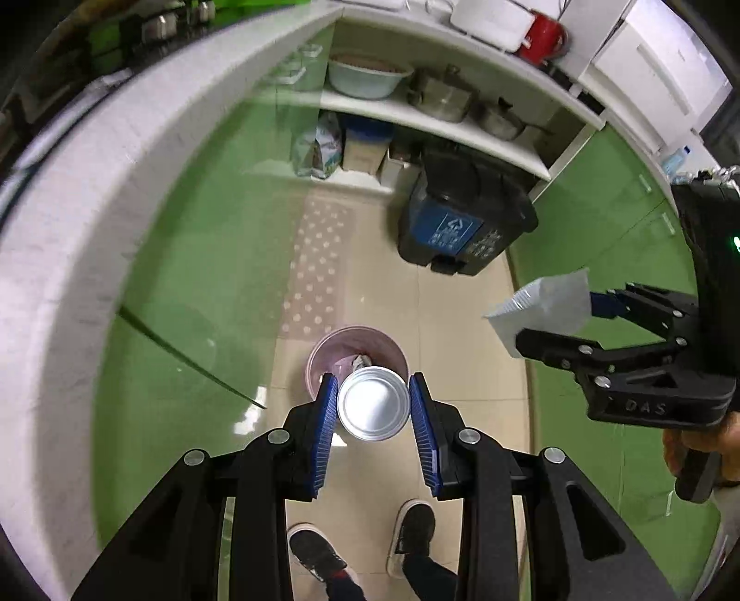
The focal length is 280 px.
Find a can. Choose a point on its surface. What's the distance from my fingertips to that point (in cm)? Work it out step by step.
Where the fingertips would meet: at (372, 386), depth ~ 13.1 cm
Can: at (373, 403), depth ~ 11.8 cm
Ahead = object depth - fingertip depth = 11.8 - 13.1 = -1.3 cm
Right of the fingertips ~ 0.1 cm
Down from the fingertips ~ 0.5 cm
Distance = sqrt(ahead**2 + right**2 + down**2) = sqrt((-1.3)**2 + 0.1**2 + 0.5**2) = 1.4 cm
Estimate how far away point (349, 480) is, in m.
0.72
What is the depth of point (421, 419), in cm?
9.5
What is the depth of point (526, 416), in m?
0.93
